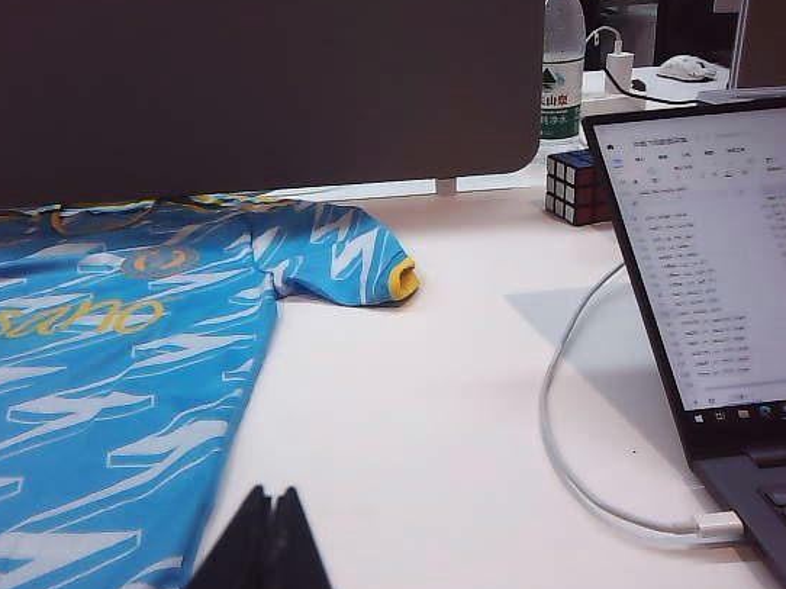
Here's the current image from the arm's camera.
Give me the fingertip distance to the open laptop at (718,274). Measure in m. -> 0.344m
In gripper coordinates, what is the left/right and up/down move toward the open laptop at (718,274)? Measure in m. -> 0.210m to the right and 0.116m down
